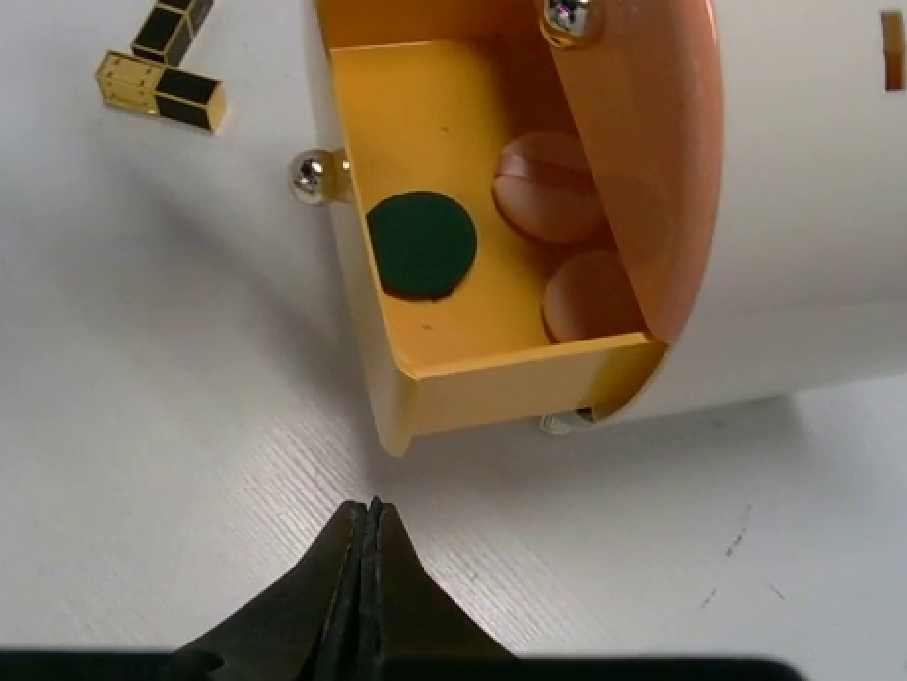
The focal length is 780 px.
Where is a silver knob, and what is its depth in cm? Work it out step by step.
Position in the image: (568, 14)
Edges: (543, 13), (598, 13)
Span in the image = 598 - 543 = 55 px
True span ≈ 1.8 cm
Distance = focal length * true span / span in the image = 780 * 1.8 / 55 = 25.5 cm
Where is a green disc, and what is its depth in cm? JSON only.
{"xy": [424, 241], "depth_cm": 34.1}
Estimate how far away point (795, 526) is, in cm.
42.4
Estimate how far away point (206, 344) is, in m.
0.434
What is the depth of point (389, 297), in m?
0.337
